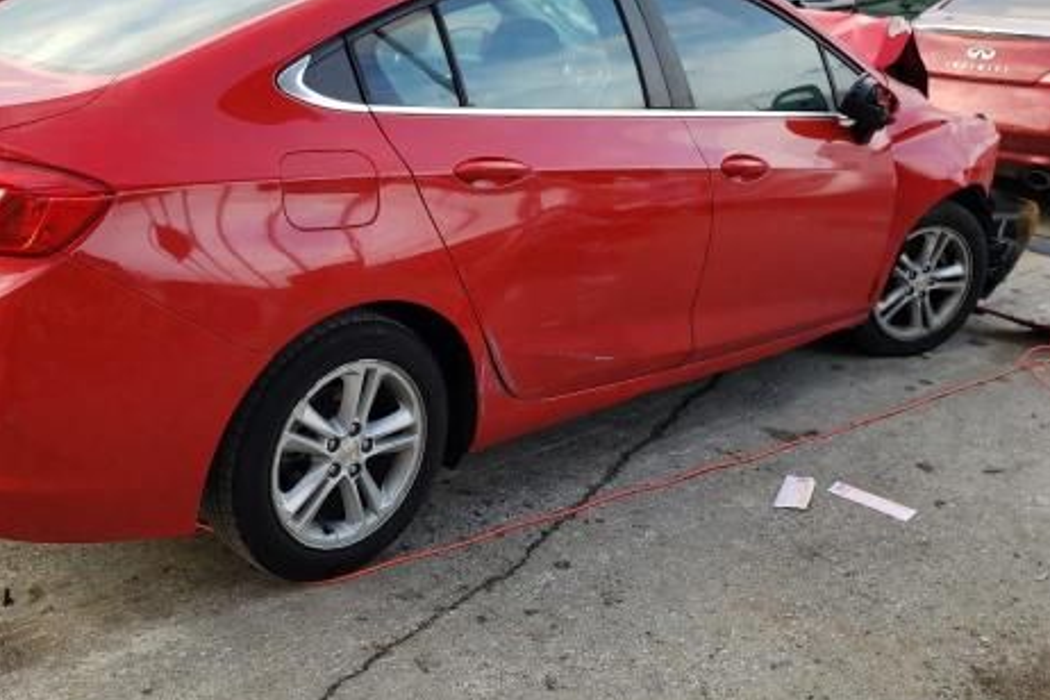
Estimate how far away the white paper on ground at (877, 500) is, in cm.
368.5
